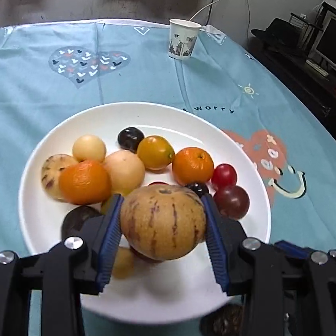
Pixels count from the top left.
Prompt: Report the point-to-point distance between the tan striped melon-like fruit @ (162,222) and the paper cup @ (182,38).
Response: Best guess: 46.1 centimeters.

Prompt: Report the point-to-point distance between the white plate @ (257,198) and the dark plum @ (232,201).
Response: Best guess: 4.5 centimeters.

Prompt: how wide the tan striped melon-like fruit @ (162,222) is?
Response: That'd be about 3.8 centimeters.

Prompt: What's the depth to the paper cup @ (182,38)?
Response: Around 47.4 centimeters.

